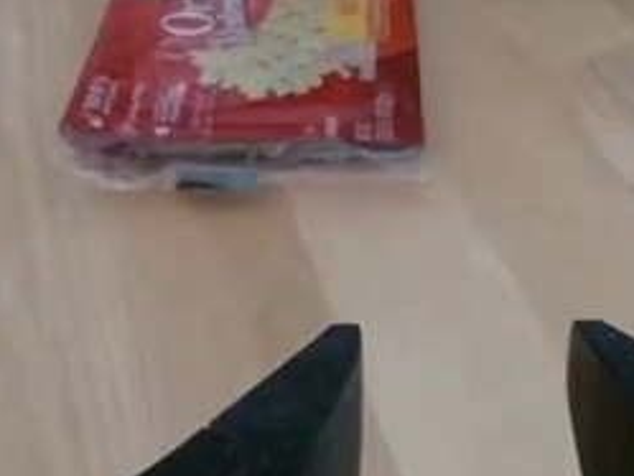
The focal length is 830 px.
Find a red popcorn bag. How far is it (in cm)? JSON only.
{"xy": [253, 64], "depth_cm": 25.9}
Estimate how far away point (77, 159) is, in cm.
24.3
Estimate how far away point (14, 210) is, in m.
0.23
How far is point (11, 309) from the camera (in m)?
0.20
